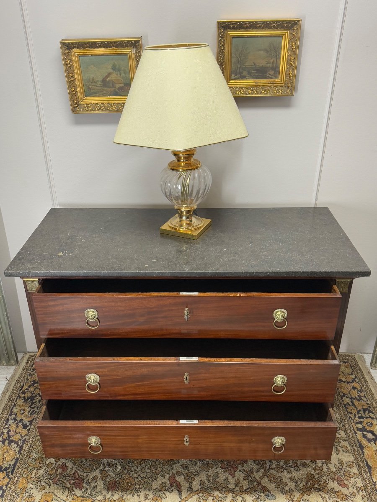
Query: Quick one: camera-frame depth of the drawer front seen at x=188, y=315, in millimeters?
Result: About 2174 millimeters.
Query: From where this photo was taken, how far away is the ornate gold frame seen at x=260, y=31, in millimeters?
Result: About 2311 millimeters.
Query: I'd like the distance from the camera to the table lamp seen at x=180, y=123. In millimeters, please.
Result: About 2041 millimeters.
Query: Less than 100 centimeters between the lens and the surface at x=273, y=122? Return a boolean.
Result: False
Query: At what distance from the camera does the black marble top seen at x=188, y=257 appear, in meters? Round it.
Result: About 2.19 meters.
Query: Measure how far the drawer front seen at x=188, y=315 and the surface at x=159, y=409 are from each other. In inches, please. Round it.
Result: About 18 inches.
